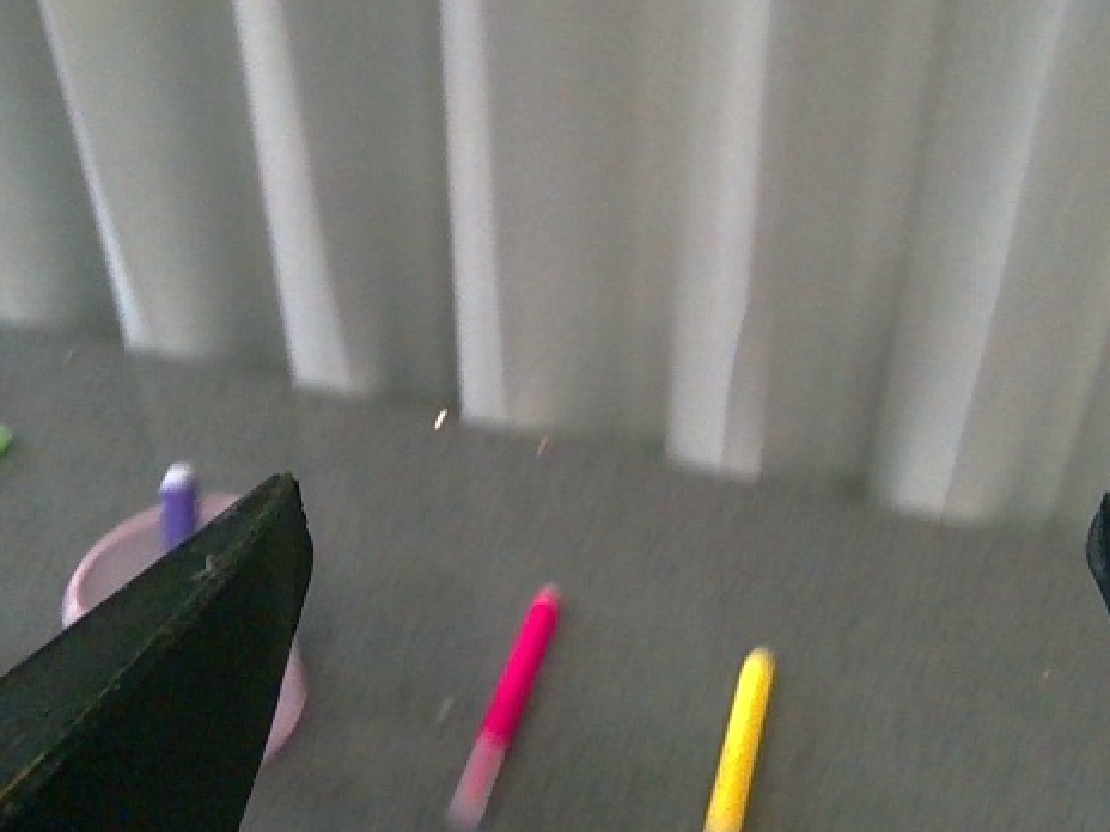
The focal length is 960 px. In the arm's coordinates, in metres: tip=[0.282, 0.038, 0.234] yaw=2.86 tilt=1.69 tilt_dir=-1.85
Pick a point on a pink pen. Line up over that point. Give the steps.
Pink pen: at (515, 687)
Going straight down, the gripper lands: below the image
Error right in the image ≈ -0.054 m
Error up in the image ≈ 0.282 m
Image right, in the arm's axes = (cos(yaw), sin(yaw)) = (cos(2.86), sin(2.86)) = (-0.961, 0.278)
Image up, in the arm's axes = (-sin(yaw), cos(yaw)) = (-0.278, -0.961)
Move = error right · image right + error up · image up = -0.054 · (-0.961, 0.278) + 0.282 · (-0.278, -0.961) = (-0.027, -0.286) m
New position = tip + move = (0.282, 0.038) + (-0.027, -0.286) = (0.255, -0.248) m
Distance to move = √((-0.027)² + (-0.286)²) = 0.287 m
Lined up already (within 0.02 m)? 0.287 ≥ 0.02, so no
